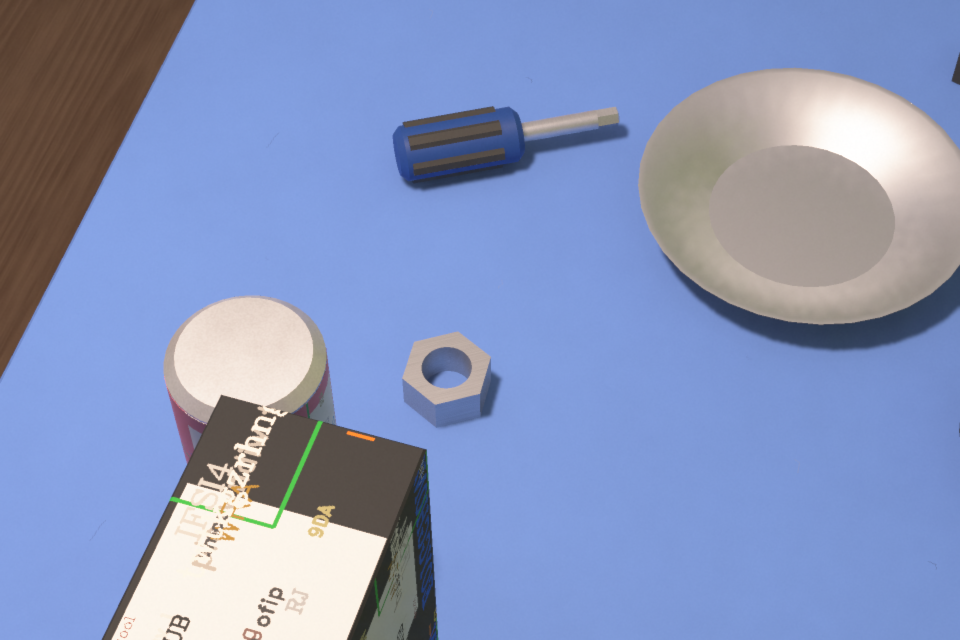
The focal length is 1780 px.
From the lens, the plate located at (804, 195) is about 30.9 inches away.
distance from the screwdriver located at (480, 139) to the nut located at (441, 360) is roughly 4.3 inches
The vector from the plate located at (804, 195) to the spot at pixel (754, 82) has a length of 2.3 inches.
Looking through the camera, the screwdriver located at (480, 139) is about 30.7 inches away.
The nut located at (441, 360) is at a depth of 28.7 inches.
